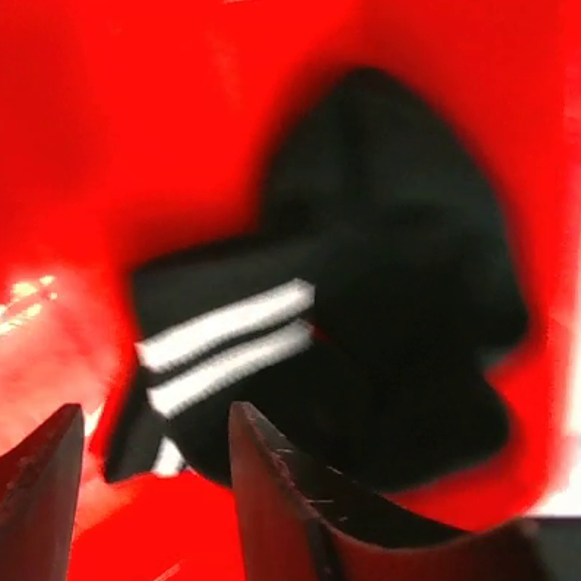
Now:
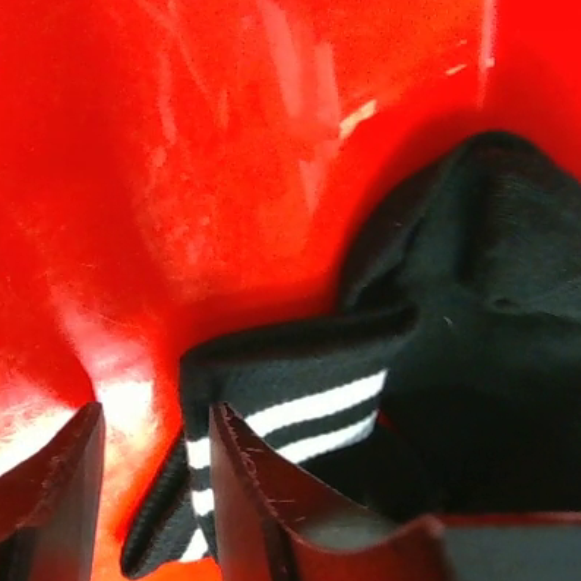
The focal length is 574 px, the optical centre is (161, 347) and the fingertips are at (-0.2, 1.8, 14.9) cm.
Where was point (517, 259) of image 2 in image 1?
[393, 175]
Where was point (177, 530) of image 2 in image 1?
[145, 434]
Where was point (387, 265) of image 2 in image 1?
[293, 183]
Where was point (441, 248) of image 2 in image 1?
[332, 168]
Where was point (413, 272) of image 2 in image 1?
[314, 191]
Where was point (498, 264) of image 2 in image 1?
[378, 180]
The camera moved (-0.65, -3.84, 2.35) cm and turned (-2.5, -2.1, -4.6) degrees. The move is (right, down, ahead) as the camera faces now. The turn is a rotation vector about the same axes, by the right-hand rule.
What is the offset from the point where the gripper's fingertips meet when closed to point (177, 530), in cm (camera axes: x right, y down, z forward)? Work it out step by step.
Match in image 1: (145, 434)
Lens distortion: small
Without the rotation = (145, 434) rotated by (2.5, 2.1, 4.6) degrees = (160, 408)
Shift in y = 408 - 530 = -122 px
Pixels from centre = 408 - 347 = 61 px
Depth = (focal length * move down - pixels from centre * move ahead) / shift = (574 * (-3.84) - 61 * 2.35) / (-122) = (-2204.16 - 143.35) / (-122) = -2347.51 / (-122) = 19.2 cm
Right of the camera = (x - centre x) * depth / focal length = (177 - 161) * 19.2 / 574 = 0.5 cm
Down from the camera = (y - centre y) * depth / focal length = (530 - 347) * 19.2 / 574 = 6.1 cm
Offset = (right, down, depth) - fingertips = (0.5, 6.1, 19.2) - (-0.2, 1.8, 14.9) = (0.7, 4.3, 4.3) cm
Would closing now pinch that exact spot? no
